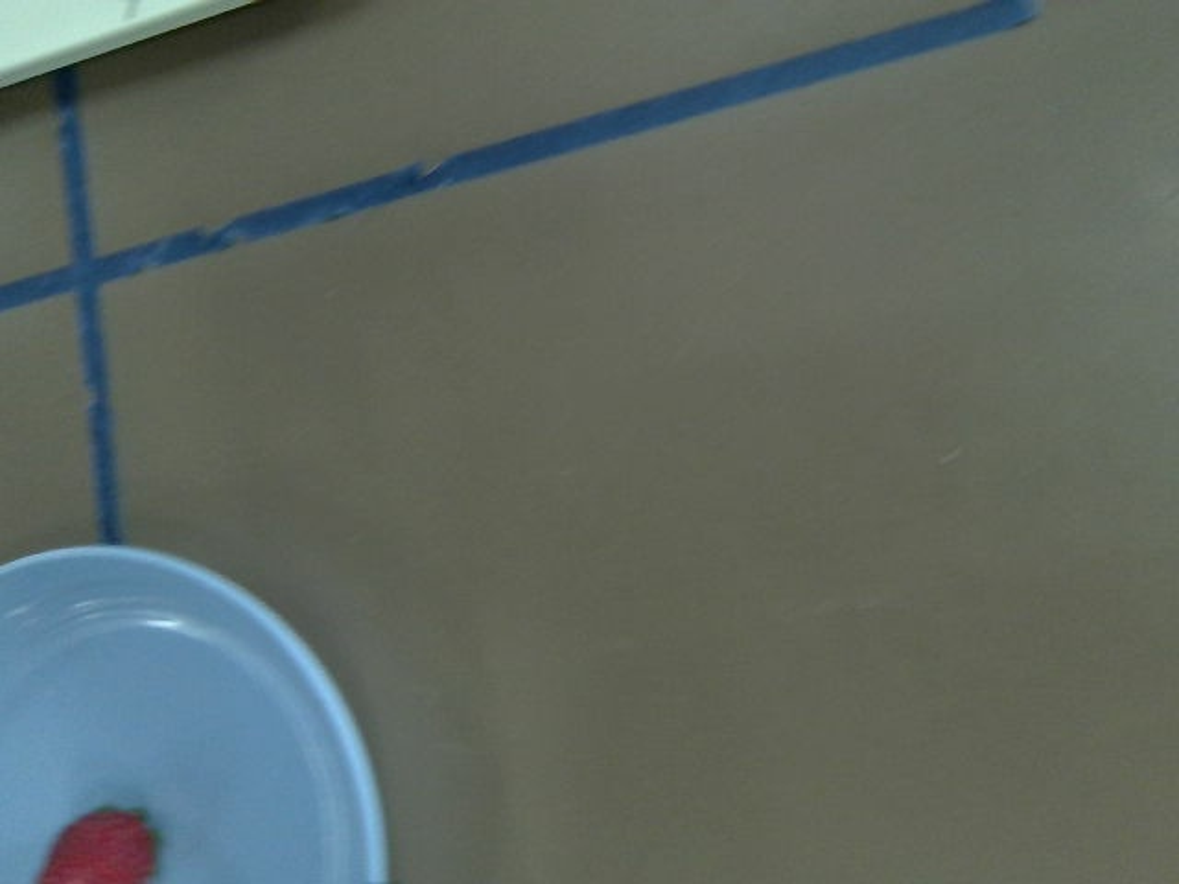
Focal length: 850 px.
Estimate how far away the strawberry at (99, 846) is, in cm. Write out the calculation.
Real size ≈ 3.2 cm
Edges: (54, 846), (157, 846)
Size in pixels = 157 - 54 = 103 px
Depth = focal length * real size / size in pixels = 850 * 3.2 / 103 = 26.4 cm
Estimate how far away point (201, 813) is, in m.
0.281
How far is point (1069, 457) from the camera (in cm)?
24.2
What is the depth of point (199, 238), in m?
0.300
